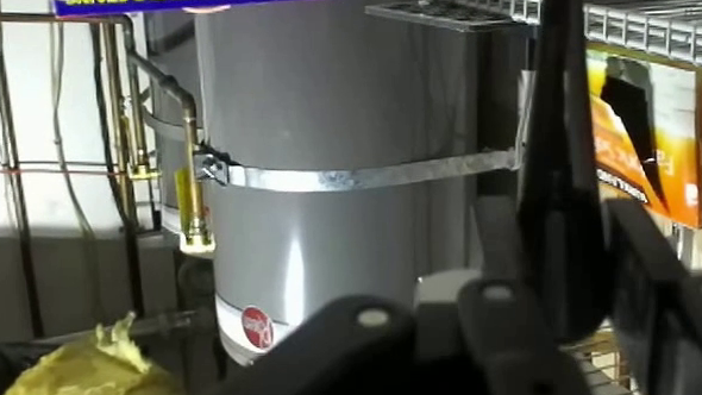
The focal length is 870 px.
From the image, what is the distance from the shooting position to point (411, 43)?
136.6 cm

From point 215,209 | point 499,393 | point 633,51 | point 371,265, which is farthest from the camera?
point 215,209

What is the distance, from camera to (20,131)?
2.384 meters

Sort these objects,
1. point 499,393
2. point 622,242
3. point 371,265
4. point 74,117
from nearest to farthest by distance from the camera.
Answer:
point 499,393 → point 622,242 → point 371,265 → point 74,117

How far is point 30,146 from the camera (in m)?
2.399

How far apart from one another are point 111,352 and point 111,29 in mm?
853

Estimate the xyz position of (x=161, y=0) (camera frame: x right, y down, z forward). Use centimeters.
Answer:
(-18.9, -19.8, 87.7)

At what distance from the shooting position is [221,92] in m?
1.454

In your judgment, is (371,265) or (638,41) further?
(371,265)

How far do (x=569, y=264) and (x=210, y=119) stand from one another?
4.544ft

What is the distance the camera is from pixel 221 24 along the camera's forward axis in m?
1.417

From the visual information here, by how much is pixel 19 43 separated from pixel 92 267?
0.646 metres

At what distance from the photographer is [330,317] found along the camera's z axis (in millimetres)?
121

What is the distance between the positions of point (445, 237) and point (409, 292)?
0.362ft

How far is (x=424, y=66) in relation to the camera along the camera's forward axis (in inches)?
54.57

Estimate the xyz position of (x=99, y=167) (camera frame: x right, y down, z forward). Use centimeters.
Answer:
(-68.6, -8.6, 244.1)

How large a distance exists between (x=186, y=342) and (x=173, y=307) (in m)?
0.202

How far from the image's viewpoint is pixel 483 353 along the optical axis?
0.351ft

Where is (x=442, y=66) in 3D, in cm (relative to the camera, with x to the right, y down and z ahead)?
(14.9, -21.5, 140.4)

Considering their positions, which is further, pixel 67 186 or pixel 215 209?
pixel 67 186

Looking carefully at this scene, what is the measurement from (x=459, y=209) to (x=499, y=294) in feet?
4.511

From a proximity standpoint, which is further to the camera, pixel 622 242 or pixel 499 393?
pixel 622 242

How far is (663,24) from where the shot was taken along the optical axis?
569 mm
